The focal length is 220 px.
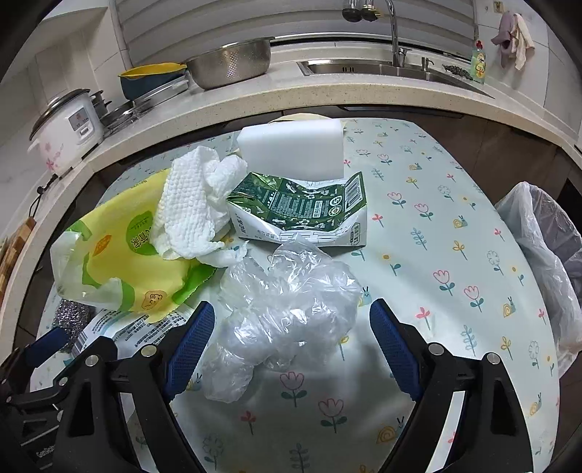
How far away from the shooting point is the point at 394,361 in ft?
0.26

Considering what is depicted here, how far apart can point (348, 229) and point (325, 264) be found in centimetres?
4.1

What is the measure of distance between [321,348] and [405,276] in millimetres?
87

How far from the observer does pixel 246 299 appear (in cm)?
12.8

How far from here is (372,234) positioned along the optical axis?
18.7 cm

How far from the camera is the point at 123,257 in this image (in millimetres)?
122

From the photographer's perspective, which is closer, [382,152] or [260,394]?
[260,394]

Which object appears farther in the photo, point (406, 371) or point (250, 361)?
point (250, 361)

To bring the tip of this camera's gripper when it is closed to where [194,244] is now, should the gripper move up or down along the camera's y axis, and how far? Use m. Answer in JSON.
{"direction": "up", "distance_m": 0.037}

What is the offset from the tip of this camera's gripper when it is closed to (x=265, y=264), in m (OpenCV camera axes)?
(-0.023, -0.020, 0.055)

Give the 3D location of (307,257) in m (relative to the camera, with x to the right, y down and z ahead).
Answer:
(0.008, 0.007, 0.130)

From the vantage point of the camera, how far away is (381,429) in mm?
94

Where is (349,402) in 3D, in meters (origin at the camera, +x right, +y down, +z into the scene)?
(0.035, 0.096, 0.109)

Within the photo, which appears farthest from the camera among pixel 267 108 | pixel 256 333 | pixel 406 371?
pixel 267 108

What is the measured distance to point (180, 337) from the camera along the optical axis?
0.267ft

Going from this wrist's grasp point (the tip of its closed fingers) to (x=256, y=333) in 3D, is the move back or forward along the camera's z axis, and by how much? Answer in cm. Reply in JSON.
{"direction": "back", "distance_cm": 2.1}

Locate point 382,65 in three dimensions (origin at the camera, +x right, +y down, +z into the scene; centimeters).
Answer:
(34.3, -68.4, 60.8)

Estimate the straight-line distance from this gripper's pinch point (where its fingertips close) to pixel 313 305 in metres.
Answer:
0.02

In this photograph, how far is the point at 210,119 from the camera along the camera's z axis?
35.8 cm

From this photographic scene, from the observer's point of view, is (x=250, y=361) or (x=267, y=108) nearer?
(x=250, y=361)

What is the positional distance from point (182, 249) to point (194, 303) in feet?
0.19

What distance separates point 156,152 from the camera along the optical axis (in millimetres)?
406

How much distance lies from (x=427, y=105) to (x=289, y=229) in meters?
0.41

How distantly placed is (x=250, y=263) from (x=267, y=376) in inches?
3.06

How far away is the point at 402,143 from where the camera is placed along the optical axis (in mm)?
281

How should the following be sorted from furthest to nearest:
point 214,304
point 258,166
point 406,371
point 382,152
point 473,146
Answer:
point 473,146 → point 382,152 → point 258,166 → point 214,304 → point 406,371

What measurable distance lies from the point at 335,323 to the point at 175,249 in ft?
0.35
